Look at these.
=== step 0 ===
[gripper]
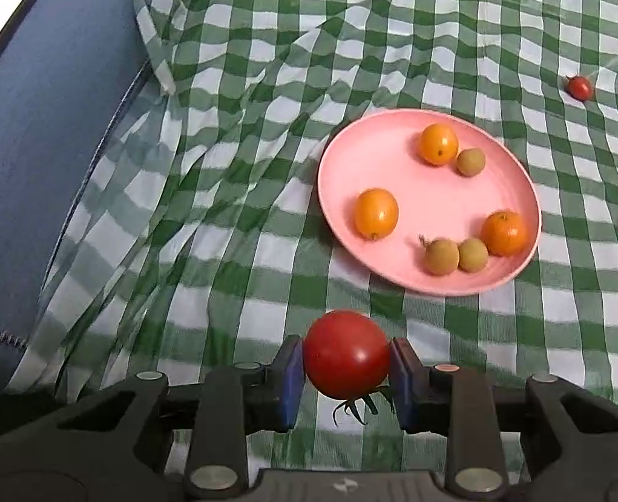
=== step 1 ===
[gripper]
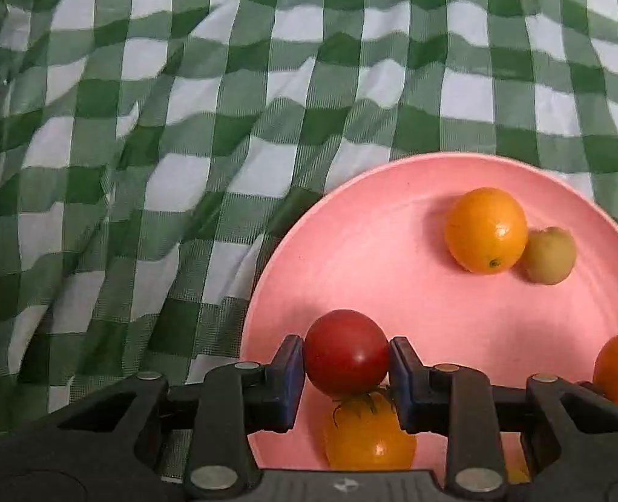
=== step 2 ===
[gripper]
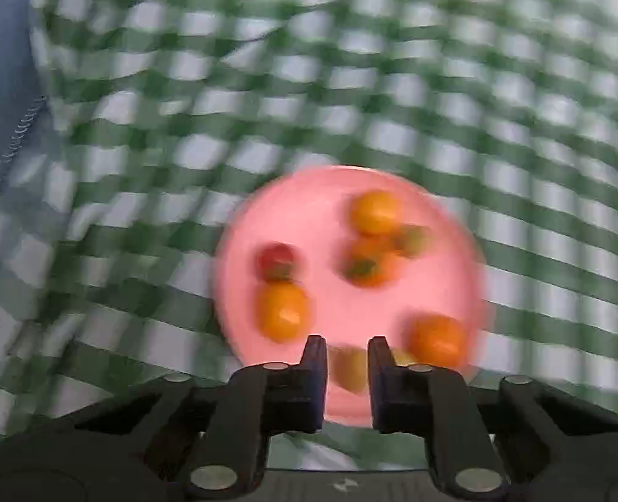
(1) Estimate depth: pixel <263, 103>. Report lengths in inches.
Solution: about 15.4 inches
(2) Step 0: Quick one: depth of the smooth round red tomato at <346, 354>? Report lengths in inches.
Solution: about 5.3 inches
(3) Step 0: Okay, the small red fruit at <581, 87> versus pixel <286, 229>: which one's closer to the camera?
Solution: pixel <286, 229>
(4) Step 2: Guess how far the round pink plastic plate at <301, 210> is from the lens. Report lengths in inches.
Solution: about 13.7 inches
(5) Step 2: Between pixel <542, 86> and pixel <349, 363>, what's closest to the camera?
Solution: pixel <349, 363>
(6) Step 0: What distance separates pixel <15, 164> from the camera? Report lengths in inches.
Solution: about 9.8 inches
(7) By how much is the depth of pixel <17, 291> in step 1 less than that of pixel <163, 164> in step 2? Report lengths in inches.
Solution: 6.2 inches
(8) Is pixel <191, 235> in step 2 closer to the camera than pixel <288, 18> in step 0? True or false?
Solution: true
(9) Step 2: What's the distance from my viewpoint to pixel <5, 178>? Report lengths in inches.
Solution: about 11.6 inches
